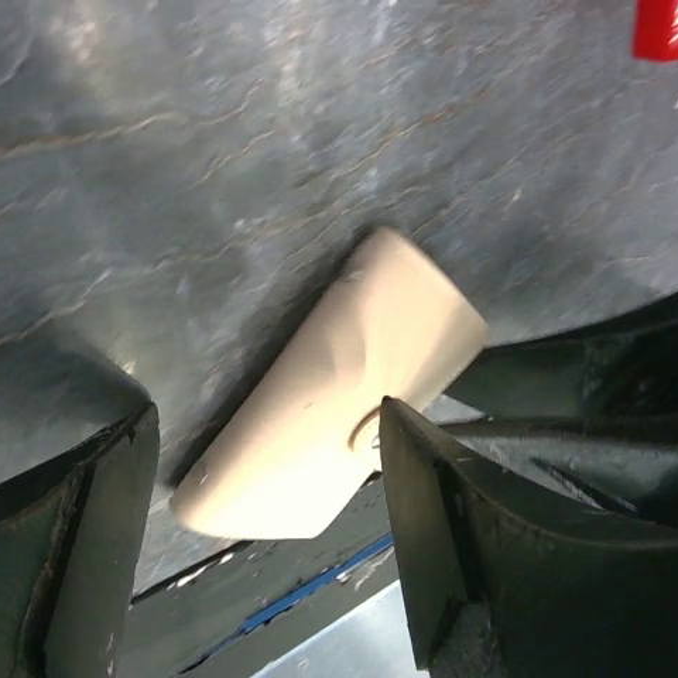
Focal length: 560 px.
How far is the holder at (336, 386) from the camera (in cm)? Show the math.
Physical size ≈ 10.5 cm
Opposite edges: (227, 538), (440, 272)
Size in pixels = √((440 − 227)² + (538 − 272)²) = 341 px
Depth = focal length × physical size / size in pixels = 560 × 10.5 / 341 = 17.2 cm
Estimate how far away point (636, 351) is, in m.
0.189
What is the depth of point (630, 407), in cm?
20.0
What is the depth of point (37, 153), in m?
0.100
